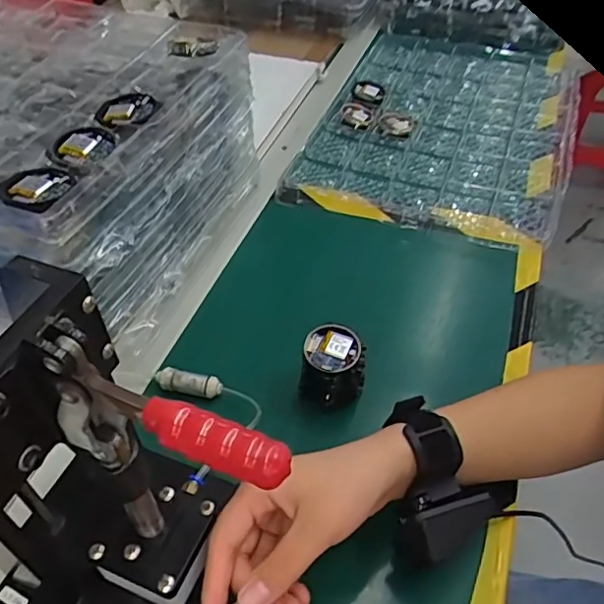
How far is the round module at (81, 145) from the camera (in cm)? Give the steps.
Edge pixels: (47, 155), (116, 139)
True size ≈ 5.4 cm
Size in the image = sqrt((116 - 47)^2 + (155 - 139)^2) = 71 px
Focal length ≈ 580 px
Distance = focal length * true size / size in the image = 580 * 5.4 / 71 = 44.1 cm
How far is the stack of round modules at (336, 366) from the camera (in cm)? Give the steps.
Edge pixels: (333, 324), (333, 409)
True size ≈ 6.9 cm
Size in the image = 409 - 324 = 85 px
Distance = focal length * true size / size in the image = 580 * 6.9 / 85 = 47.1 cm
